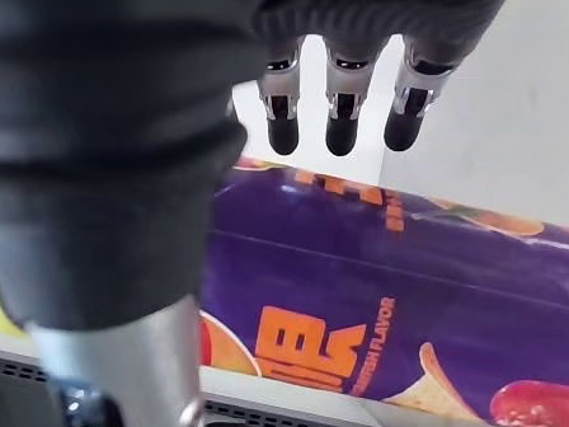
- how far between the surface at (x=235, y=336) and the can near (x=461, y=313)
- 0.059 meters.
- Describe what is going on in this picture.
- A robotic hand with black and silver fingers is positioned over a purple snack package with orange lettering. The package lies on its side on a pale surface, and a large blurred part of the hand covers much of the left side of the view.
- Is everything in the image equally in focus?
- No, the big dark part of the hand on the left is blurry, while the package is clearer.
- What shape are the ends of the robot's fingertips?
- The fingertips have rounded ends.
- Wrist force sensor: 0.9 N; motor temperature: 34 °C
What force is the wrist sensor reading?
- The wrist force sensor reads 0.9 N.
